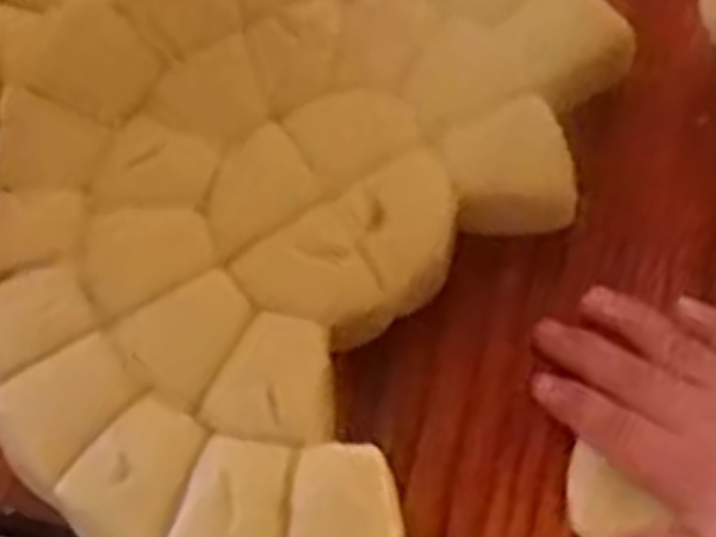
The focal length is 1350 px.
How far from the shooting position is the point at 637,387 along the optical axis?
1.840 feet

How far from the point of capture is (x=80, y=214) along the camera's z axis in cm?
58.6

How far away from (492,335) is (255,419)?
0.410 feet

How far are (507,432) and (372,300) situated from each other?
85 millimetres

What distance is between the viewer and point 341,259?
1.876 feet

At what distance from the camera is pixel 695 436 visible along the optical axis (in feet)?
1.76

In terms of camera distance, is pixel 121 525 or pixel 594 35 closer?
pixel 121 525

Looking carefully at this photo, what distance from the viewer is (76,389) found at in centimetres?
55.3

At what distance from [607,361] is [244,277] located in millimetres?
157

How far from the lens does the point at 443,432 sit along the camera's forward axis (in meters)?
0.59

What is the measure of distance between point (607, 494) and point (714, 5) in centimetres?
23.7

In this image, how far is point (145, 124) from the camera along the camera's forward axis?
60.1cm

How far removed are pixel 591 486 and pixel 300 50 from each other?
233 mm

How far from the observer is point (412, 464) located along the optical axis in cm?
57.5

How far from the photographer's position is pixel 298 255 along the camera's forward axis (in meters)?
0.58

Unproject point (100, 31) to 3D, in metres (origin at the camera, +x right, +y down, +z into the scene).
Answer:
(-0.115, -0.105, 0.606)

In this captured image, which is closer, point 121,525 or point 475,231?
point 121,525

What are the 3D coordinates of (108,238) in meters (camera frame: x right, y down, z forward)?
(-0.107, -0.013, 0.582)

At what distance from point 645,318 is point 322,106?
17.0cm

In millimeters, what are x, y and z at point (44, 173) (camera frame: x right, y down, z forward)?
(-138, -42, 598)

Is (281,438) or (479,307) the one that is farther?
(479,307)
